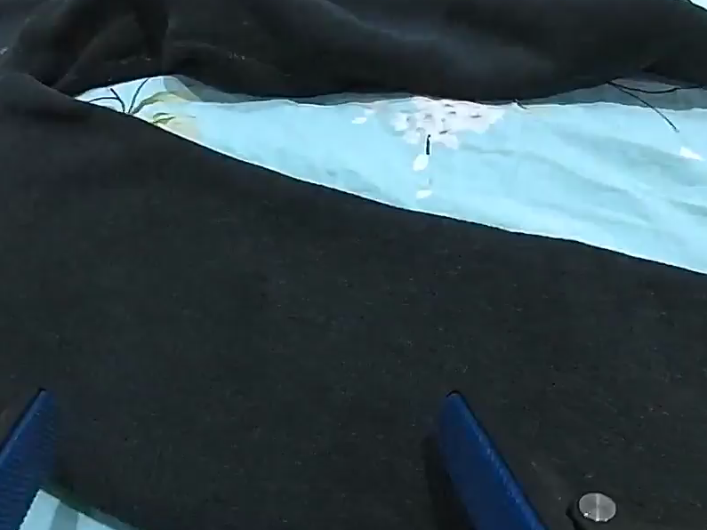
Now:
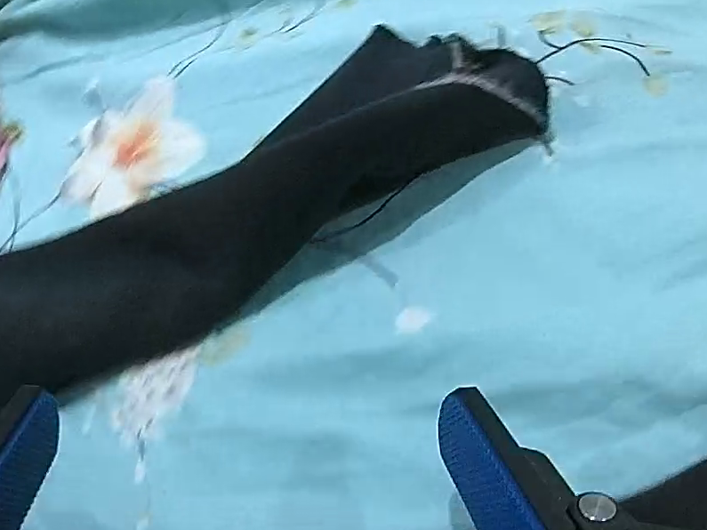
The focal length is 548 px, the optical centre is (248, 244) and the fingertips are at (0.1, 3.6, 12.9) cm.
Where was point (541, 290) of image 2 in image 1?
out of view
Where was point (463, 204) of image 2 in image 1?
out of view
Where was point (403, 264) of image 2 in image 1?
[682, 125]
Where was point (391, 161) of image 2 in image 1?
[687, 64]
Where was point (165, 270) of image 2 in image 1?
[497, 40]
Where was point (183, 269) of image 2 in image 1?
[515, 45]
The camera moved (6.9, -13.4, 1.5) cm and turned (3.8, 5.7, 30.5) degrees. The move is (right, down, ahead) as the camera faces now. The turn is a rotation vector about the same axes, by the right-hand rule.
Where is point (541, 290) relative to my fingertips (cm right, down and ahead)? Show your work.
Match in image 1: out of view, so can't triangulate
Depth by eye ~ 15.9 cm
Right of the camera ~ 9.5 cm
Down from the camera ~ 1.5 cm
From the fingertips = (right, down, depth) - fingertips = (9.5, 1.5, 15.9) - (0.1, 3.6, 12.9) = (9.4, -2.1, 3.0) cm
Would the fingertips close on that exact spot? no
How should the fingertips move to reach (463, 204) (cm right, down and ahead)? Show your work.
Match in image 1: out of view, so can't triangulate
Depth by eye ~ 19.0 cm
Right of the camera ~ 7.9 cm
Down from the camera ~ -1.4 cm
From the fingertips = (right, down, depth) - fingertips = (7.9, -1.4, 19.0) - (0.1, 3.6, 12.9) = (7.8, -5.0, 6.1) cm
Would the fingertips close on that exact spot? no
